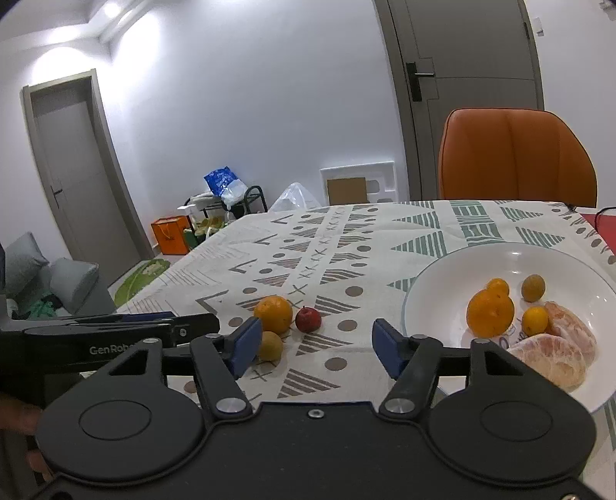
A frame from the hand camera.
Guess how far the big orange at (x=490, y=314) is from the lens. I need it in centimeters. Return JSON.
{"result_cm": 18.8}
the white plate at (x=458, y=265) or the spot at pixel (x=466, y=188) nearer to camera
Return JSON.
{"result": "white plate at (x=458, y=265)"}
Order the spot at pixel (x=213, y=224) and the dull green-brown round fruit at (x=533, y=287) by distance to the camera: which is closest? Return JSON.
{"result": "dull green-brown round fruit at (x=533, y=287)"}
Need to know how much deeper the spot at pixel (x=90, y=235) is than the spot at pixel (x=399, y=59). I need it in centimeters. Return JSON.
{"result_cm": 71.3}
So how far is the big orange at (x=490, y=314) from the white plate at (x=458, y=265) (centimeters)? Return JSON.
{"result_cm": 7.5}
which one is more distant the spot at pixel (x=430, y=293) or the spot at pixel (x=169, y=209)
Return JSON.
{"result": "spot at pixel (x=169, y=209)"}
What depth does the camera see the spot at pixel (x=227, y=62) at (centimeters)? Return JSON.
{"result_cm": 155.1}
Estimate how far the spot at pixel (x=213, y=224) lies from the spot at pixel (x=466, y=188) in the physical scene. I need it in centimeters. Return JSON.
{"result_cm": 187.4}
